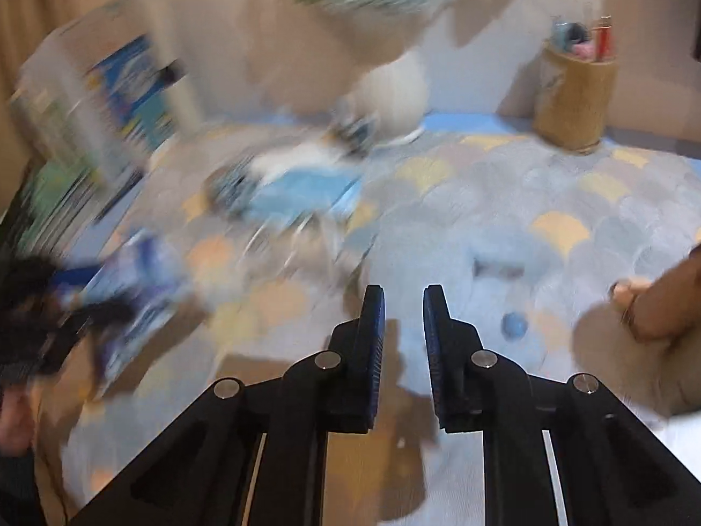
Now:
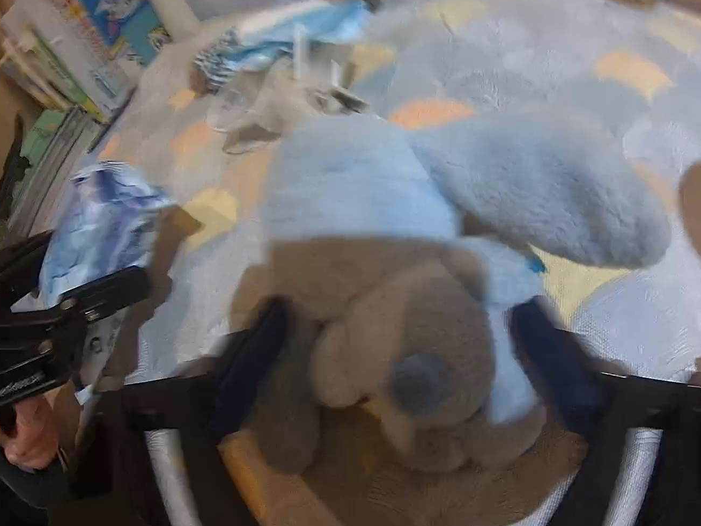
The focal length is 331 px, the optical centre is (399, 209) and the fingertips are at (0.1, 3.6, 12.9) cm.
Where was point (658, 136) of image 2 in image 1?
[566, 287]
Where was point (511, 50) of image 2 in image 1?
[466, 215]
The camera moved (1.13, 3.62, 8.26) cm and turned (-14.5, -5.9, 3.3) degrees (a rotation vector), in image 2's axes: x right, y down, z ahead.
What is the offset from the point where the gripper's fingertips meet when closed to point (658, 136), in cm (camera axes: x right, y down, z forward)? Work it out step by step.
Same point in image 1: (566, 287)
Lens distortion: too large to triangulate
Depth by eye ≈ 13.8 cm
Right of the camera ≈ 14.3 cm
Down from the camera ≈ -4.1 cm
From the fingertips = (right, down, depth) − fingertips = (14.3, -4.1, 13.8) − (0.1, 3.6, 12.9) = (14.2, -7.7, 0.9) cm
Between the fingers? no
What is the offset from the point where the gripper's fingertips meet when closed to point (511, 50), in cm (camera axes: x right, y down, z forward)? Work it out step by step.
Same point in image 1: (466, 215)
Lens distortion: too large to triangulate
Depth by eye ≈ 19.4 cm
Right of the camera ≈ 7.6 cm
Down from the camera ≈ -10.6 cm
From the fingertips = (right, down, depth) − fingertips = (7.6, -10.6, 19.4) − (0.1, 3.6, 12.9) = (7.5, -14.2, 6.5) cm
Between the fingers? no
